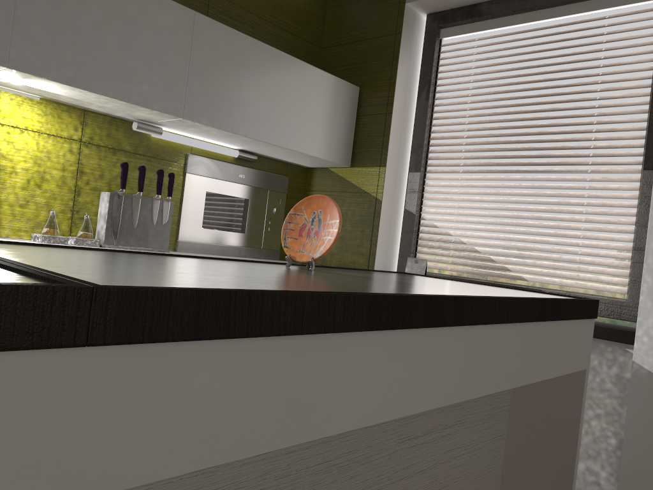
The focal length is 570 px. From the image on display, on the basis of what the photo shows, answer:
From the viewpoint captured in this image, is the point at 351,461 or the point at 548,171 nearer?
the point at 351,461

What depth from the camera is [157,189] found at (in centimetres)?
240

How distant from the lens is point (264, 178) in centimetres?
301

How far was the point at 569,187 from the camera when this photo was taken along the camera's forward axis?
2.47 meters

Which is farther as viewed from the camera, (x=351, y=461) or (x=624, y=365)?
(x=624, y=365)

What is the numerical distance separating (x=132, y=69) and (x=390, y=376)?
5.54 ft

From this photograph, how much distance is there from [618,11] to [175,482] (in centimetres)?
1404

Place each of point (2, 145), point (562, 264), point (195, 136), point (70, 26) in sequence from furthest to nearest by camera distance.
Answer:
point (195, 136) → point (562, 264) → point (2, 145) → point (70, 26)

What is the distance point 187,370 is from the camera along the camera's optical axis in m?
0.58

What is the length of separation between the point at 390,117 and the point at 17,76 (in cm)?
171

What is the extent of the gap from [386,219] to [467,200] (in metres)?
0.42

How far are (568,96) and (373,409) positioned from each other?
12.7 m

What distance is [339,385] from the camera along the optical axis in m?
0.77

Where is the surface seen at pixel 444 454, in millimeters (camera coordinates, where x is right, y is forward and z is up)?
(301, 1437, -532)

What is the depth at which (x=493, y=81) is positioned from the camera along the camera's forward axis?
11.7 metres

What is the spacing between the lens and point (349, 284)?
1.03 m

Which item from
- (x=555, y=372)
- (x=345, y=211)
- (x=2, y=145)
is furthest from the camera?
(x=345, y=211)

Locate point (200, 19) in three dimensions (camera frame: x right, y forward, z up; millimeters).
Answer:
(-506, 2272, 906)

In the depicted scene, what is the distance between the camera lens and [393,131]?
2.92 m

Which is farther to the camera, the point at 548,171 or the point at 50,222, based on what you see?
the point at 548,171

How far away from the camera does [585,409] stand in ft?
7.14

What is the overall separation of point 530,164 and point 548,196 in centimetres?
18

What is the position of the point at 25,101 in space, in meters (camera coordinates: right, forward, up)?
(-1.13, 2.13, 0.54)
